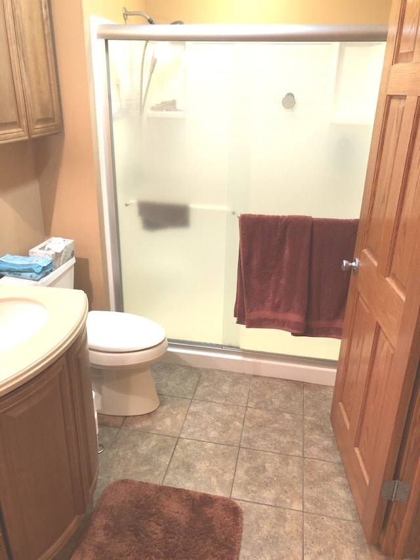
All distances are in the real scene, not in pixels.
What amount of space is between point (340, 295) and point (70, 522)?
1488 mm

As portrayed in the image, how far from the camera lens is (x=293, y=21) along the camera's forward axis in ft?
8.40

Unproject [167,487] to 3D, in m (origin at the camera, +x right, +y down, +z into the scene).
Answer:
(-0.18, 0.85, 1.78)

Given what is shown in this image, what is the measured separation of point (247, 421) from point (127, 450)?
23.3 inches

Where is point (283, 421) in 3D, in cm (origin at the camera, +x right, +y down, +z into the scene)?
(36, 71, 217)

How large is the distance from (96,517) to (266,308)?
3.88 feet

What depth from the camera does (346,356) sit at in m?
1.89

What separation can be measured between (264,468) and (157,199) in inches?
57.8

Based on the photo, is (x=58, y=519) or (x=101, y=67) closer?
(x=58, y=519)

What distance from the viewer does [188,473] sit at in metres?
1.86

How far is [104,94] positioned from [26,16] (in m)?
0.54

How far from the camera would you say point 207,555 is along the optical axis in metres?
1.51

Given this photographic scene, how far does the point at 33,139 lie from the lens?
2141mm

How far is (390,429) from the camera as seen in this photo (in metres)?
1.36

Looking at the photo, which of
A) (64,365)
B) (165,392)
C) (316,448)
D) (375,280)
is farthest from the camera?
(165,392)

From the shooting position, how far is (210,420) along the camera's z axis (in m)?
2.17

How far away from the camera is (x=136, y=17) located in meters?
2.59

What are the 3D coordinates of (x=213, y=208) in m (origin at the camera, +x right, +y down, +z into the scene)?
(0.02, -0.39, 2.38)

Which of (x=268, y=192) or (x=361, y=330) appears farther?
(x=268, y=192)

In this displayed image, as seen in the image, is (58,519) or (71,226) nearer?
(58,519)

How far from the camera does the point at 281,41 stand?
1946 mm

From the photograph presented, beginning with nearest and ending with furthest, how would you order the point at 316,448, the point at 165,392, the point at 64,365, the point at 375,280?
the point at 64,365, the point at 375,280, the point at 316,448, the point at 165,392

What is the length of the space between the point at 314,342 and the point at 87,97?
1.74 metres
